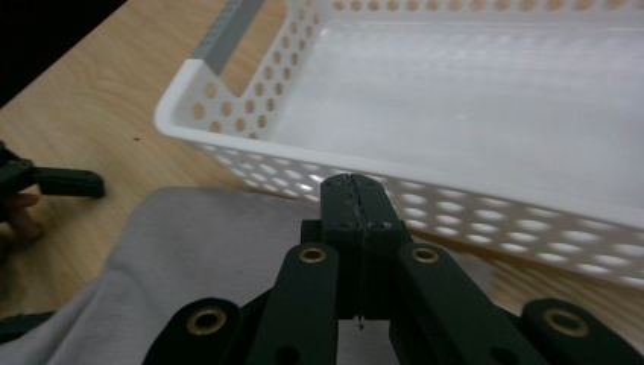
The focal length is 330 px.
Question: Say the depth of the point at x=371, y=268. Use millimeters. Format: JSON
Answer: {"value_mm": 77}

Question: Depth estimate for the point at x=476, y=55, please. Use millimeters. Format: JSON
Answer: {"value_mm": 212}

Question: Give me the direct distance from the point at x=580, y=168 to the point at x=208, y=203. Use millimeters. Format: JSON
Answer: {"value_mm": 194}

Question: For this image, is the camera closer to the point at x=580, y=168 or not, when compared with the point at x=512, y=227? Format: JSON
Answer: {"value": false}

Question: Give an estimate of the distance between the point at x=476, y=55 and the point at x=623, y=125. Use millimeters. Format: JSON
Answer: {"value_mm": 88}

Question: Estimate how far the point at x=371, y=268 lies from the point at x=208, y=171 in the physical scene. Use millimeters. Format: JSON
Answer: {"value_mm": 184}

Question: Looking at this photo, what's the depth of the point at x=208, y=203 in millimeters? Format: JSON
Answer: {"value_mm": 185}

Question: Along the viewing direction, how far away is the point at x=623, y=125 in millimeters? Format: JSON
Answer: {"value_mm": 166}

